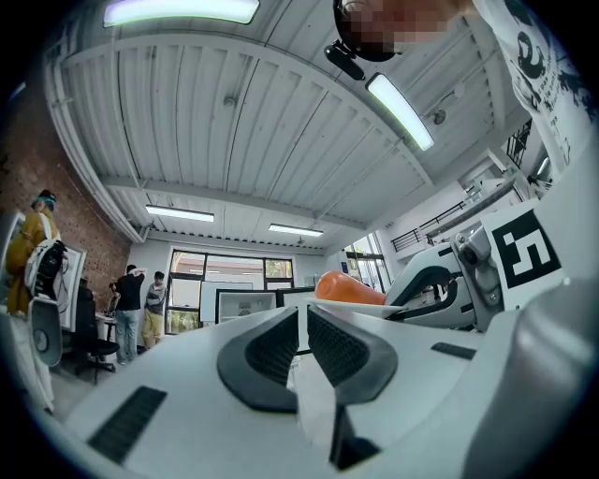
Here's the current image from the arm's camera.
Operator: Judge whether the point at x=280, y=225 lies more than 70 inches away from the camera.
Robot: yes
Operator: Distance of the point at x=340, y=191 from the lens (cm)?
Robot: 245.6 centimetres
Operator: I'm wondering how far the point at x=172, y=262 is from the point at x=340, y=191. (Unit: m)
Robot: 4.436 metres
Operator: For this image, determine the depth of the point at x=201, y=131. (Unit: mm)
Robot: 1191 millimetres
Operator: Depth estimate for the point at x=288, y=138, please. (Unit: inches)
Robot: 59.4 inches
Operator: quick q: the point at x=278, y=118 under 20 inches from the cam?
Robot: no
